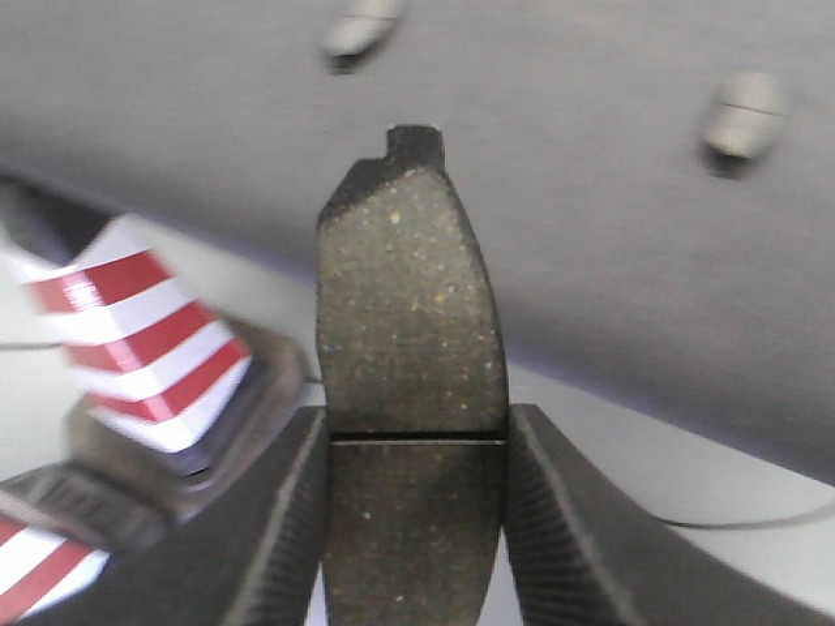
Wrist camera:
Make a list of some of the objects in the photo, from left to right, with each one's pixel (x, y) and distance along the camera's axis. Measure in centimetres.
1. red white striped block: [39, 570]; 77.8 cm
2. red white striped block: [151, 364]; 83.7 cm
3. small beige object: [364, 24]; 52.9 cm
4. small beige object: [749, 116]; 43.4 cm

